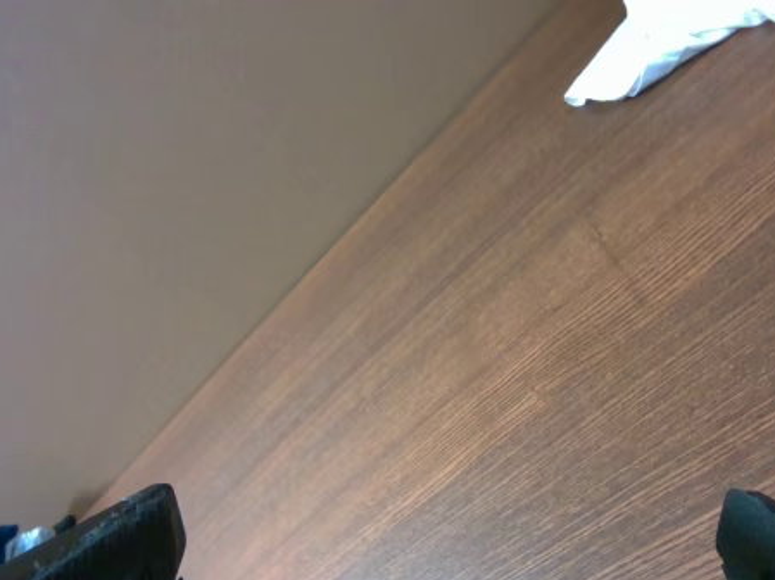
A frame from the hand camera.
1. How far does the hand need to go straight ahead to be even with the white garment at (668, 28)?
about 347 millimetres
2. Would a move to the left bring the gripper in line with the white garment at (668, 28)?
no
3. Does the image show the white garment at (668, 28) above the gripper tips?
yes
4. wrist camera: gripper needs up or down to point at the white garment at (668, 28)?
up
